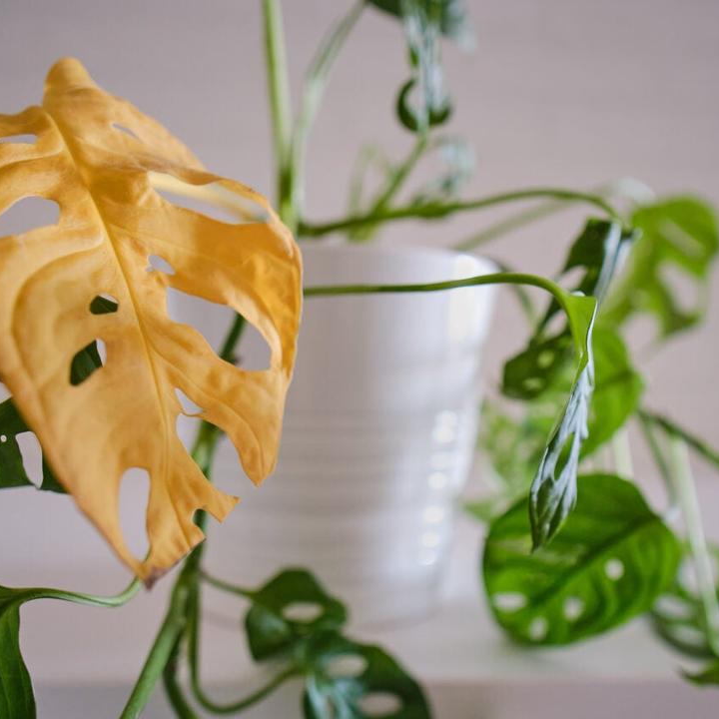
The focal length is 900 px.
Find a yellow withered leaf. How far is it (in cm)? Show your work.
Pixel: (125, 274)
Edges: (17, 114), (224, 515)
Size in the image = √((224 − 17)² + (515 − 114)²) = 451 px
True size ≈ 11.8 cm
Depth = focal length × true size ÷ size in the image = 900 × 11.8 ÷ 451 = 23.5 cm
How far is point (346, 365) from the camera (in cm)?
36.8
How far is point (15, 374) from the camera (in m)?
0.20
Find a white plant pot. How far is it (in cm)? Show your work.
Pixel: (367, 435)
Edges: (326, 584), (428, 248)
Size in the image = √((428 − 326)² + (584 − 248)²) = 351 px
True size ≈ 15.1 cm
Depth = focal length × true size ÷ size in the image = 900 × 15.1 ÷ 351 = 38.7 cm
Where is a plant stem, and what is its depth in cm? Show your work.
Pixel: (453, 207)
Edges: (299, 227), (609, 204)
Size in the image = √((609 − 299)² + (227 − 204)²) = 311 px
True size ≈ 13.0 cm
Depth = focal length × true size ÷ size in the image = 900 × 13.0 ÷ 311 = 37.6 cm
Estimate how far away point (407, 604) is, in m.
0.42
